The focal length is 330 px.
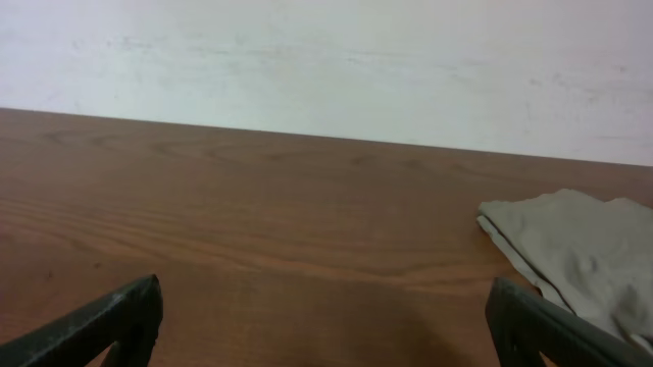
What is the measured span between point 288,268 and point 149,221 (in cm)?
17.7

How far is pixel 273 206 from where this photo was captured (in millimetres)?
419

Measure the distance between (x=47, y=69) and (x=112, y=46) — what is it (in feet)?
0.490

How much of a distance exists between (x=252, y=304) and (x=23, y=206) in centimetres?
32.0

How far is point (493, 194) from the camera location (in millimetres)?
474

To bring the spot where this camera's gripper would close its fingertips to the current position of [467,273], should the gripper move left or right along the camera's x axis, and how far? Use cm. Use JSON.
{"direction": "right", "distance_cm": 14.8}

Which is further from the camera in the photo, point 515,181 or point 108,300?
point 515,181

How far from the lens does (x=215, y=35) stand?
0.538 meters

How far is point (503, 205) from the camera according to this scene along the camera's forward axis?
408 mm

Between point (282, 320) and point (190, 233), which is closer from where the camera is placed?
point (282, 320)

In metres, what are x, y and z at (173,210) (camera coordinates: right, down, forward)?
(-0.181, 0.034, 0.399)

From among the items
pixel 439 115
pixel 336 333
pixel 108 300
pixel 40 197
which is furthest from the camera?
pixel 439 115

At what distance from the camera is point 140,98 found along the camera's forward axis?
0.611 m

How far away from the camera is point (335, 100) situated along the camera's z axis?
574 millimetres

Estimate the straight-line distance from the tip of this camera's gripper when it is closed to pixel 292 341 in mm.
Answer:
195

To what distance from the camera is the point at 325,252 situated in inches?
13.91

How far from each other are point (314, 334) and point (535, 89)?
516 mm

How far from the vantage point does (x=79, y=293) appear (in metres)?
0.290

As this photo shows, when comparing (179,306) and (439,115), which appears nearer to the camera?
(179,306)

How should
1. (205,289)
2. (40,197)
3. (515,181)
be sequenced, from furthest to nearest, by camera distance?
1. (515,181)
2. (40,197)
3. (205,289)

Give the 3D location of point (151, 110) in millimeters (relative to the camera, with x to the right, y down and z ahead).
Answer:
(-325, -135, 622)

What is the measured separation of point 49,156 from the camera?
0.495 meters

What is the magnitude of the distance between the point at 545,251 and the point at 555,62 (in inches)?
13.15

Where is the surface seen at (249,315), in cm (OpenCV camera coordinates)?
(-6.3, 11.4, 28.1)

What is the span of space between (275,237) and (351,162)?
0.695 feet

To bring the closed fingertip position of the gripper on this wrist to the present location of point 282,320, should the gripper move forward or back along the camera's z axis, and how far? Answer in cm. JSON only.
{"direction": "forward", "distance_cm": 18.5}

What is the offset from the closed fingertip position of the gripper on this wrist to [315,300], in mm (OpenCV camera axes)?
(-7, 72, 205)
